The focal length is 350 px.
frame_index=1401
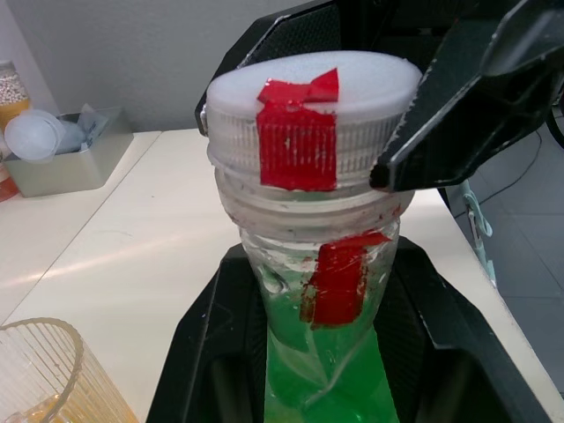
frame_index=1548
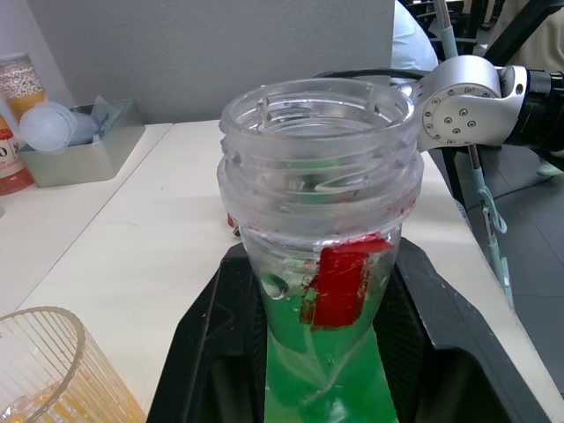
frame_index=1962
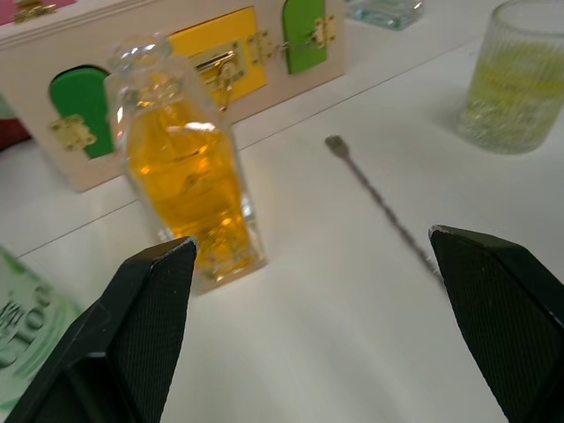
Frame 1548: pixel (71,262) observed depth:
347 mm
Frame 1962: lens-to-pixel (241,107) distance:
343 mm
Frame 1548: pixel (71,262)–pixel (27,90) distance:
309 mm
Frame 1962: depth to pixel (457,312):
89 mm
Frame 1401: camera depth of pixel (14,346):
155 mm
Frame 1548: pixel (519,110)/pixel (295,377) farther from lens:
pixel (519,110)
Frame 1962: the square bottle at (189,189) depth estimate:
175 mm
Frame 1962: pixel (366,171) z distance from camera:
294 mm
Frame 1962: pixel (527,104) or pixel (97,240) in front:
pixel (527,104)
